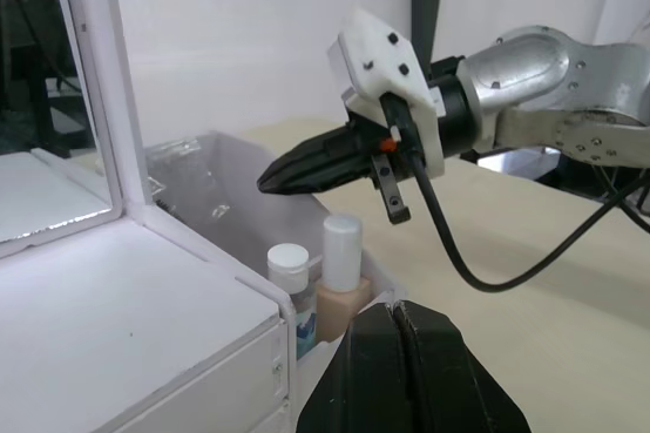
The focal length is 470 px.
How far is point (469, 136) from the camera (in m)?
0.281
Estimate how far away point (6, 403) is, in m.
0.158
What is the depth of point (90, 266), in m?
0.230
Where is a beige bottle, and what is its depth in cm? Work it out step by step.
Position in the image: (344, 292)
Opposite edges: (322, 278), (364, 278)
Size in the image = 364 - 322 = 42 px
Real size ≈ 2.8 cm
Depth = focal length · real size / size in the image = 470 · 2.8 / 42 = 31.3 cm
